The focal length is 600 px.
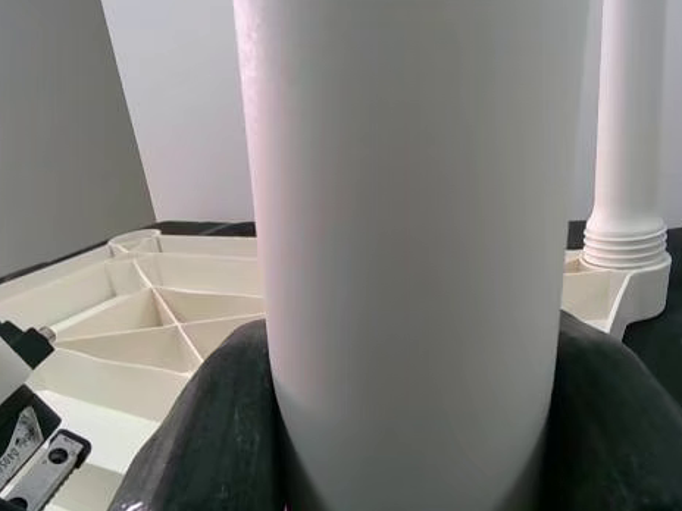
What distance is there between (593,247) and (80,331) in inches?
12.91

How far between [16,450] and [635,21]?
1.229 feet

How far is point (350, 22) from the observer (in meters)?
0.056

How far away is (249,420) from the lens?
63 mm

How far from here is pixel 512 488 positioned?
0.213ft

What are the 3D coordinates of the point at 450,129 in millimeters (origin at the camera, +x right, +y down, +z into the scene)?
(10, -12, 56)

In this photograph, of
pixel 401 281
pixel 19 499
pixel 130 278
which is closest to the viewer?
pixel 401 281

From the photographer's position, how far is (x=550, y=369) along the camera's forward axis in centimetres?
6.6

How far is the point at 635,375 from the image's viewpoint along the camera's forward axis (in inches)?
2.54

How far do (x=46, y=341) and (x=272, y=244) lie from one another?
0.101 metres

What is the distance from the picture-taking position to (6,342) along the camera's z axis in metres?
0.131

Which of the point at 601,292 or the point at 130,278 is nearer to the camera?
the point at 601,292

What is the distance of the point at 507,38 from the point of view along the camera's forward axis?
0.182ft

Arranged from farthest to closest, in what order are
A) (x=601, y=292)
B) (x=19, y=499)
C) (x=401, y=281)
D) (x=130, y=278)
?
(x=130, y=278), (x=601, y=292), (x=19, y=499), (x=401, y=281)

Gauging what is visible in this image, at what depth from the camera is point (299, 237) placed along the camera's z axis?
6.2 cm

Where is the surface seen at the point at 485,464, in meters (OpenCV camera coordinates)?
(0.016, 0.023, 0.062)

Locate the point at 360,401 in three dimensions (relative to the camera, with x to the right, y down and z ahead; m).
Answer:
(0.002, 0.015, 0.061)

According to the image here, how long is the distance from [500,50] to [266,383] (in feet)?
0.144

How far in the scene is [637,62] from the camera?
0.351 meters

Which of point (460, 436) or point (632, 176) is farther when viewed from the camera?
point (632, 176)

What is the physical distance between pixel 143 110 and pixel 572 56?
35.11 inches

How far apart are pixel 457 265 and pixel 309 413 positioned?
2.3 cm
